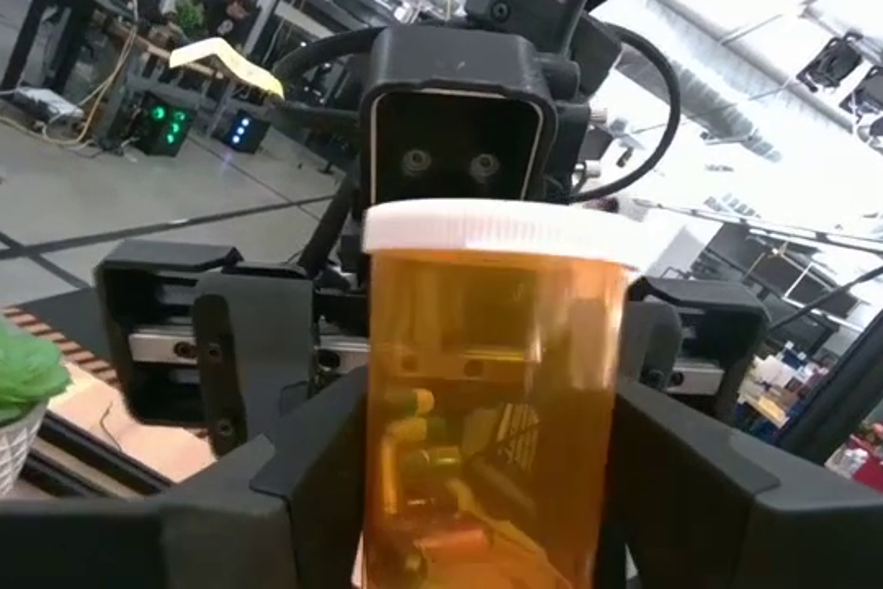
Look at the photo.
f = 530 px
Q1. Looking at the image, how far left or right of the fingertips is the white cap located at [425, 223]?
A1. Left: 11 millimeters.

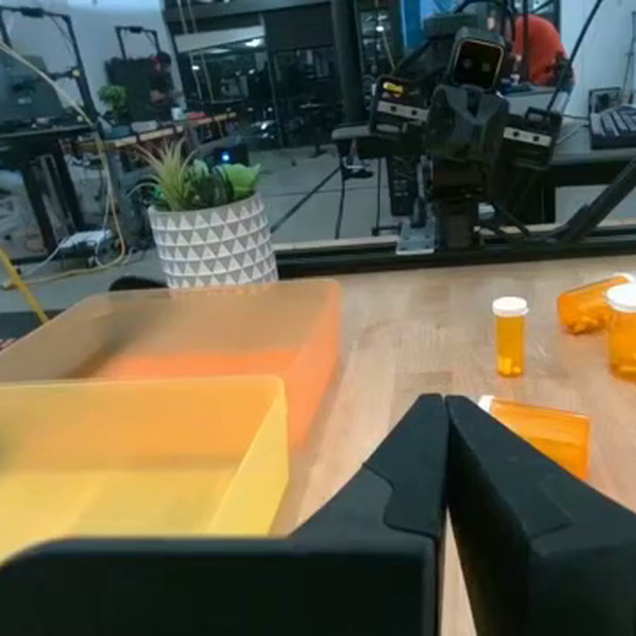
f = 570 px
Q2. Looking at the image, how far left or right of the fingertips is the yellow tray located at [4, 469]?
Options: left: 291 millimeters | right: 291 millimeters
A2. left: 291 millimeters

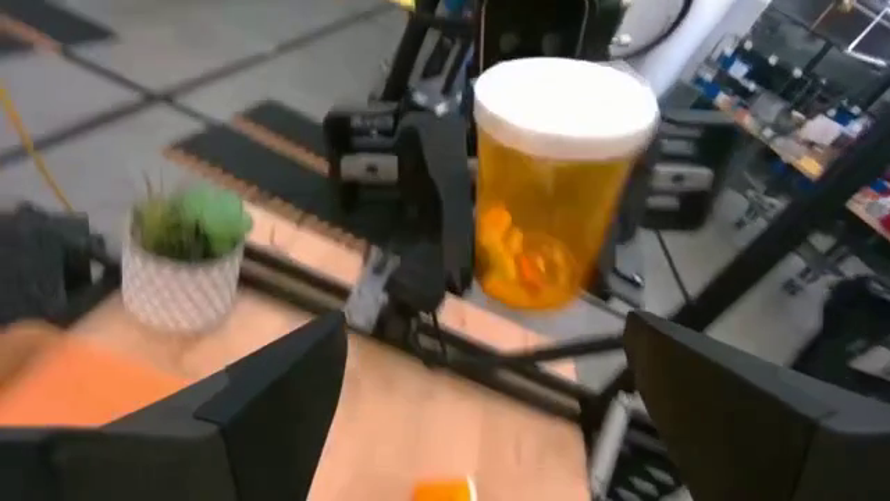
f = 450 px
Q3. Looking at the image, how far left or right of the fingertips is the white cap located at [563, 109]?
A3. Right: 18 millimeters.

